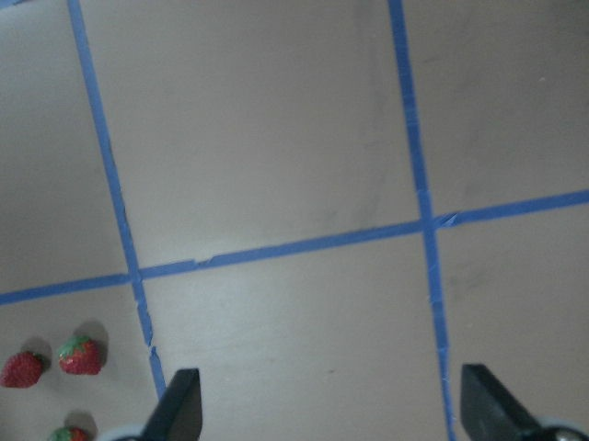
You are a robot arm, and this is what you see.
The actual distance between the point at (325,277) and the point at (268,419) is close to 5 inches.
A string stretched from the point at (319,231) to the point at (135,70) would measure 8 inches.
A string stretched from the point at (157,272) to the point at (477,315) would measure 10 inches.
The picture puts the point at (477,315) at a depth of 13 inches.
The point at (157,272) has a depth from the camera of 14 inches.
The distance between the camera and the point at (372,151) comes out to 13 inches.
